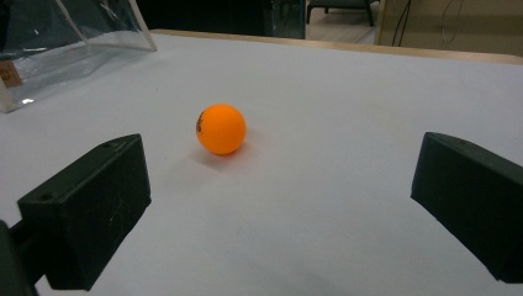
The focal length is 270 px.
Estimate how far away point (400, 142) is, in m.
0.215
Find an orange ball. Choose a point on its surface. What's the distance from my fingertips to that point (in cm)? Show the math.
Where the fingertips would meet: pixel (282, 163), depth: about 11.2 cm
Orange ball: pixel (221, 128), depth: about 20.3 cm
Forward = object depth - fingertip depth = 20.3 - 11.2 = 9.1 cm
Right of the fingertips: about -3.9 cm
Down from the fingertips: about -2.1 cm
Total distance = sqrt(forward^2 + right^2 + down^2) = sqrt(9.1^2 + (-3.9)^2 + (-2.1)^2) = 10.1 cm
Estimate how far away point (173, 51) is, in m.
0.482
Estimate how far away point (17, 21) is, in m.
0.485
